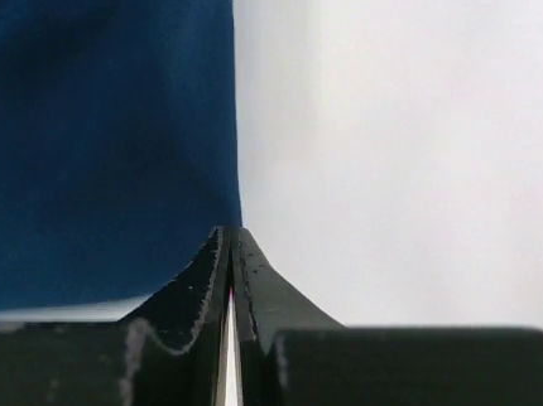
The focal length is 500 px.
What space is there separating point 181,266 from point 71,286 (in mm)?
34

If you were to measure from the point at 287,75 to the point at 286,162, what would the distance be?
0.029 meters

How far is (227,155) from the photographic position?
0.147 metres

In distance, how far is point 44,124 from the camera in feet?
0.410

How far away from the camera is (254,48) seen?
0.488 ft

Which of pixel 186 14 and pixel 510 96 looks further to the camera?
pixel 510 96

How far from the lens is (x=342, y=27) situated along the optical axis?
6.00 inches

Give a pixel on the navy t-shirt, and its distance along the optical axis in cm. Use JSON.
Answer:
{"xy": [27, 92], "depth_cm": 12.0}

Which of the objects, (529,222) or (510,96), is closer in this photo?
(510,96)

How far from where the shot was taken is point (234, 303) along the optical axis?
0.093m

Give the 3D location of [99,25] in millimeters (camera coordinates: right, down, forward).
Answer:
(-43, -45, 119)

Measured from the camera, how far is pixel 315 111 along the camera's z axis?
16.2cm

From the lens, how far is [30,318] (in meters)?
0.150

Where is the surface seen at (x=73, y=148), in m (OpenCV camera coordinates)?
(-0.053, -0.015, 0.130)

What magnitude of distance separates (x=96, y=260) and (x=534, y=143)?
160 mm

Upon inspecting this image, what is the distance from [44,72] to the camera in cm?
12.0

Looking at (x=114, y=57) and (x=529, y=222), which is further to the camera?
(x=529, y=222)
